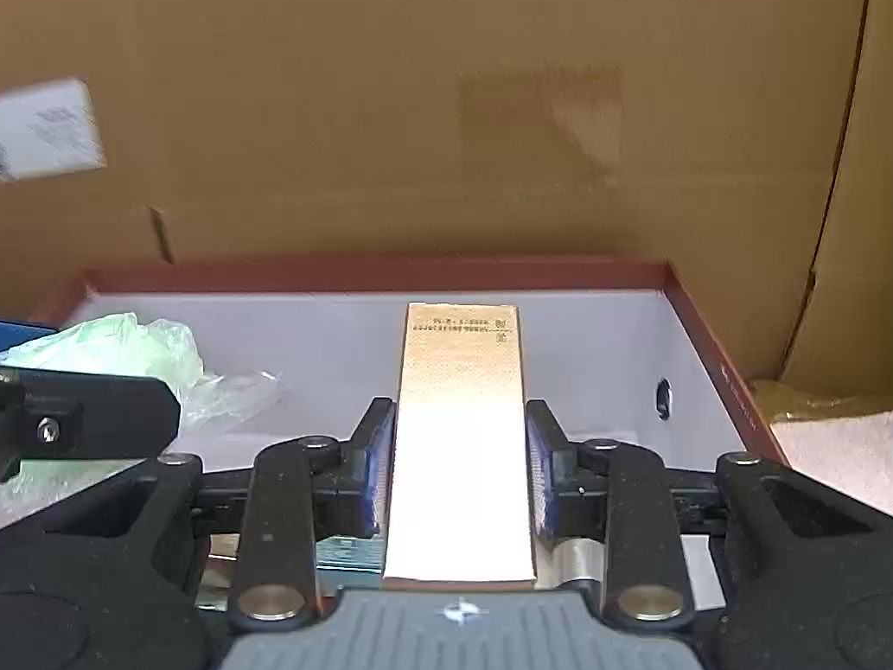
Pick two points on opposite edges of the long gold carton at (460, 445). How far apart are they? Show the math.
True size ≈ 2.5 cm
Opposite edges: (393, 444), (527, 446)
Size in pixels = √((527 - 393)² + (446 - 444)²) = 134 px
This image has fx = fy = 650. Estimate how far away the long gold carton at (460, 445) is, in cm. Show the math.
Distance from the camera = focal length × true size / size in pixels = 650 × 2.5 / 134 = 12.1 cm
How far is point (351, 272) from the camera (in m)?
0.380
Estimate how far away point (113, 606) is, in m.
0.054
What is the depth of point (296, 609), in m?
0.058
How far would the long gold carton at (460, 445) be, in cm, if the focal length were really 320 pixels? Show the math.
Distance from the camera = focal length × true size / size in pixels = 320 × 2.5 / 134 = 6.0 cm
